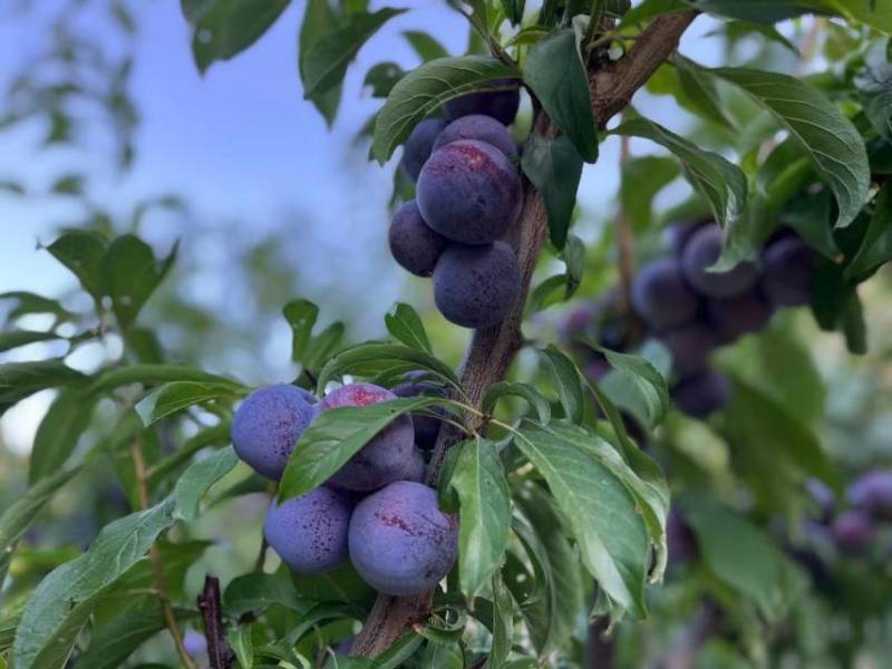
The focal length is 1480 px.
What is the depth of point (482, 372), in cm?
63.4
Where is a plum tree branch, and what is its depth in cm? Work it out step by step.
Position in the image: (506, 332)
Opposite edges: (364, 653), (667, 16)
Apparent size = √((667 − 364)² + (653 − 16)²) = 705 px
True size ≈ 30.7 cm
Depth = focal length × true size / apparent size = 1480 × 30.7 / 705 = 64.4 cm
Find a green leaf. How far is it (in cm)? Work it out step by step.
Position in the image: (594, 507)
Opposite edges: (550, 423), (643, 614)
Apparent size = √((643 − 550)² + (614 − 423)²) = 212 px
True size ≈ 7.8 cm
Depth = focal length × true size / apparent size = 1480 × 7.8 / 212 = 54.5 cm
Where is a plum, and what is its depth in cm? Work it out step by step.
Position in the image: (403, 540)
Opposite edges: (395, 482), (410, 594)
Apparent size = √((410 − 395)² + (594 − 482)²) = 113 px
True size ≈ 4.4 cm
Depth = focal length × true size / apparent size = 1480 × 4.4 / 113 = 57.6 cm
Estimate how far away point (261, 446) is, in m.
0.587
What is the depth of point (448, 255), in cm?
64.1
